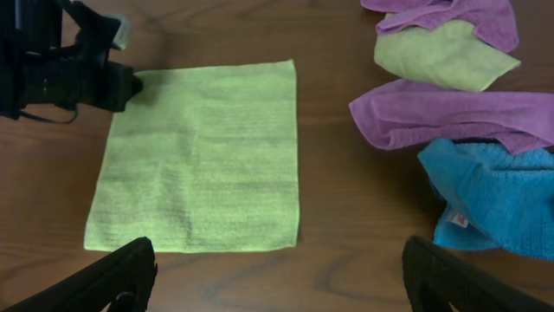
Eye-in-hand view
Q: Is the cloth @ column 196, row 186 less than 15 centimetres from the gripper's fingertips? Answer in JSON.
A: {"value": false}
